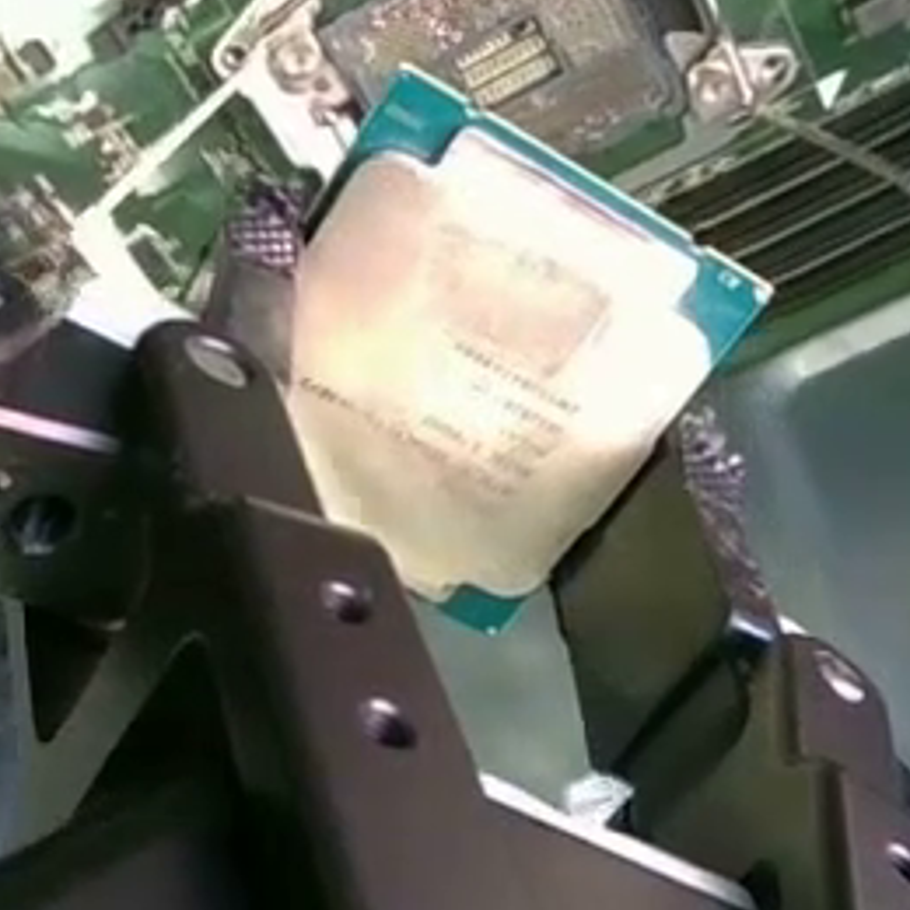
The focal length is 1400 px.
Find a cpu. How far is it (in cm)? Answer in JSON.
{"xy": [509, 358], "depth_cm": 14.3}
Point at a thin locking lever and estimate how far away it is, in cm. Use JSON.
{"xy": [890, 180], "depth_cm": 29.2}
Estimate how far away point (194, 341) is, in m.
0.114
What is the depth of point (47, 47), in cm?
28.2
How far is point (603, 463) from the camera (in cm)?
14.9
